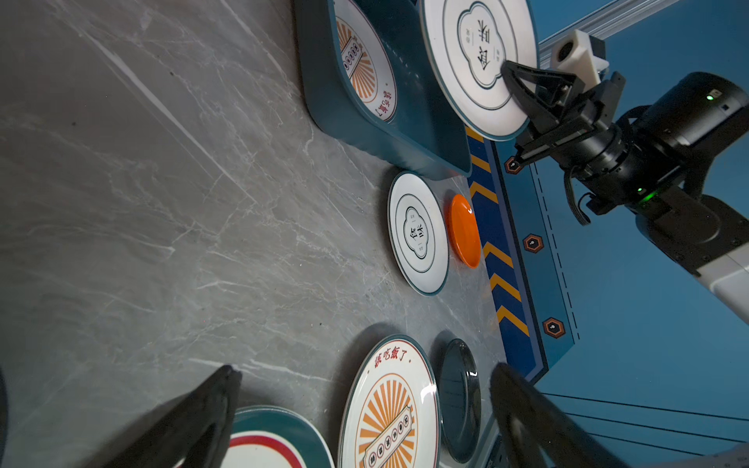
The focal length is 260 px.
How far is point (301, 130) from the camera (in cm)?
27.8
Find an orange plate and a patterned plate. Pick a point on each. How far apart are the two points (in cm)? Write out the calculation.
Orange plate: pixel (461, 218), depth ≈ 57.9 cm
Patterned plate: pixel (391, 416), depth ≈ 28.9 cm
Difference across the image ≈ 28.4 cm
Depth difference = 57.9 − 28.9 = 29.0 cm
Total distance = √(difference across the image² + depth difference²) = √(28.4² + 29.0²) = 40.6 cm
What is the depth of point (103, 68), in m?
0.162
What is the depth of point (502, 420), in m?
0.090
